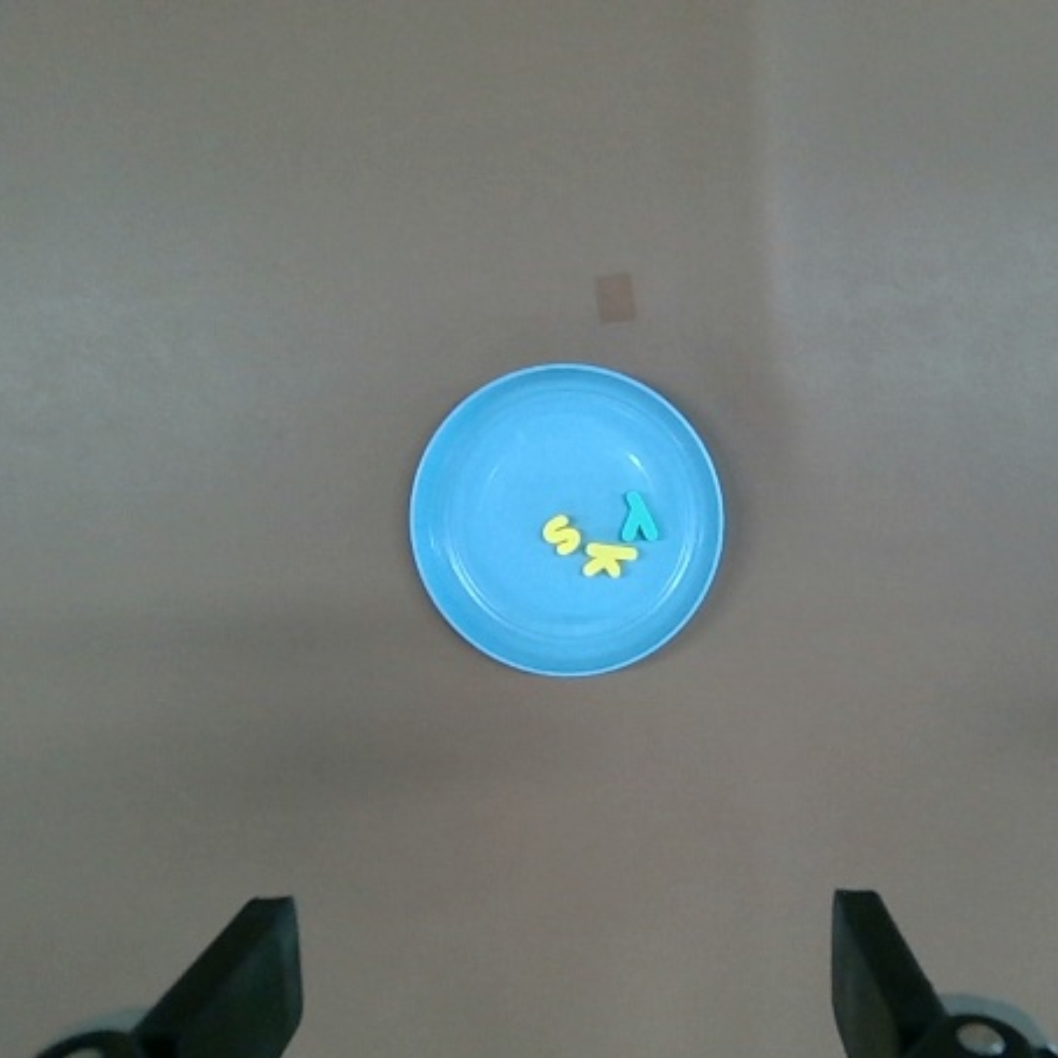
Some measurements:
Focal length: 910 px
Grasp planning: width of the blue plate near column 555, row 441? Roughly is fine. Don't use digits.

One hundred ninety-eight millimetres.

